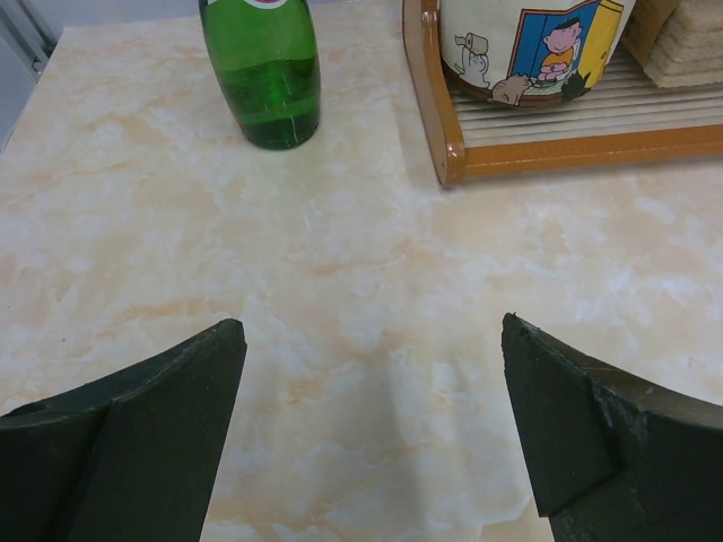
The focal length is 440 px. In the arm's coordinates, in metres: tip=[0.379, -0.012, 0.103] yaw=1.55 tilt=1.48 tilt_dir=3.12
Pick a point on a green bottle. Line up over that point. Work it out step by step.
Green bottle: at (260, 40)
Spot straight below the gripper: (378, 409)
Gap right in the image ≈ -0.062 m
Gap up in the image ≈ 0.180 m
Image right, in the arm's axes = (cos(yaw), sin(yaw)) = (cos(1.55), sin(1.55)) = (0.021, 1.000)
Image up, in the arm's axes = (-sin(yaw), cos(yaw)) = (-1.000, 0.021)
Move = gap right × image right + gap up × image up = -0.062 × (0.021, 1.000) + 0.180 × (-1.000, 0.021) = (-0.181, -0.058) m
Goal = tip + move = (0.379, -0.012) + (-0.181, -0.058) = (0.198, -0.070) m
Length of the move = √((-0.181)² + (-0.058)²) = 0.190 m
Lined up to begin with (within 0.02 m)? 0.190 ≥ 0.02, so no
